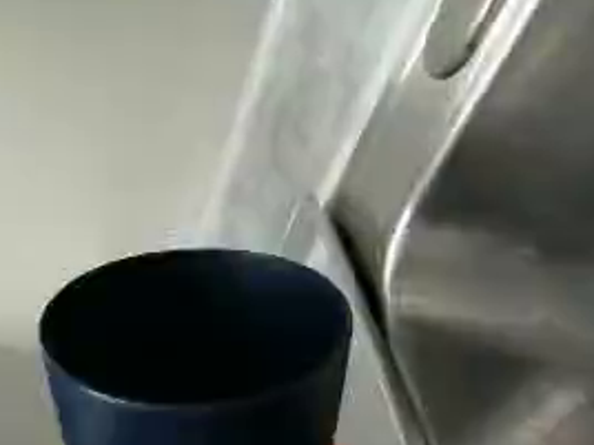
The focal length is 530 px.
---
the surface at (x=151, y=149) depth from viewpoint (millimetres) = 486
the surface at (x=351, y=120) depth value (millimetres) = 480
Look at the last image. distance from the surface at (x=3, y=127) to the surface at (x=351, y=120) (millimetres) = 290
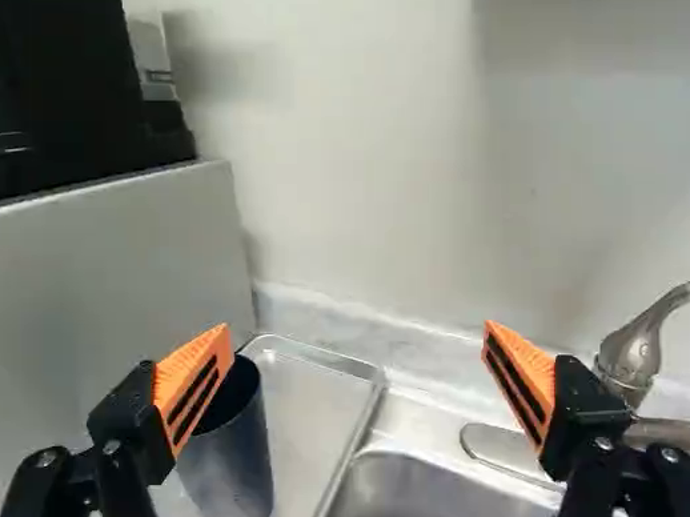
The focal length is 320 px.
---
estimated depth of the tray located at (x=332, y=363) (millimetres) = 515
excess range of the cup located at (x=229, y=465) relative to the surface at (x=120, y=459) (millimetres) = 163
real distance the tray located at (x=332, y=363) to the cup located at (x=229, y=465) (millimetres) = 261
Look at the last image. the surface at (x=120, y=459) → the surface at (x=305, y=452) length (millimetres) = 340
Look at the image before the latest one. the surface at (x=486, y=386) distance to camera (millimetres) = 348
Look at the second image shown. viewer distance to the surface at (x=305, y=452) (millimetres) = 392
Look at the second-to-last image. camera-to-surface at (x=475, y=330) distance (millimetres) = 380
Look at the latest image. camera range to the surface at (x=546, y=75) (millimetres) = 314
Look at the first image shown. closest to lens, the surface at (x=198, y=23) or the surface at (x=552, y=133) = surface at (x=552, y=133)
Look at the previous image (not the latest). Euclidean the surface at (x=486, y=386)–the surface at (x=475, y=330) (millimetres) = 44
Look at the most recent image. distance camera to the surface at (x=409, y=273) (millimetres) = 466
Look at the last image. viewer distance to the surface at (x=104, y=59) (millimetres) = 307
